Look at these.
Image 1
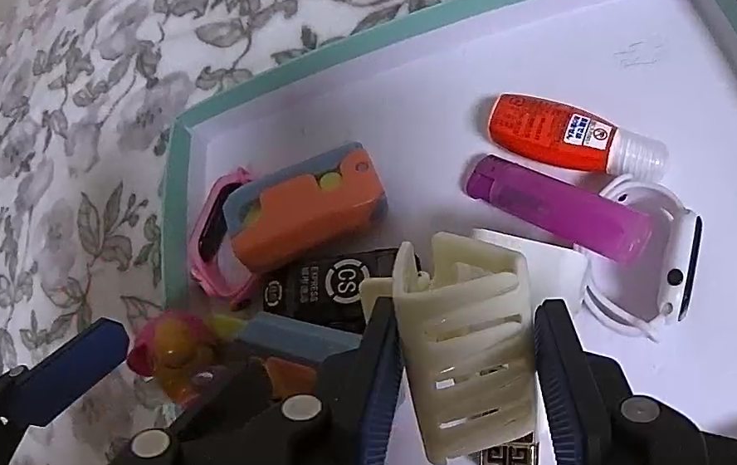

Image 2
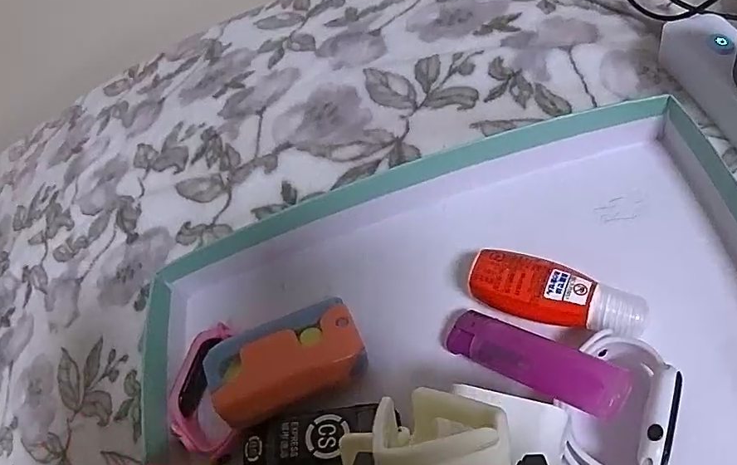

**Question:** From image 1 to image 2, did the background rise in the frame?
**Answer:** no

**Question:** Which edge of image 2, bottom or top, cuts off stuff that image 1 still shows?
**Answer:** bottom

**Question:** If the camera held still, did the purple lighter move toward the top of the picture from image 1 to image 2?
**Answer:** no

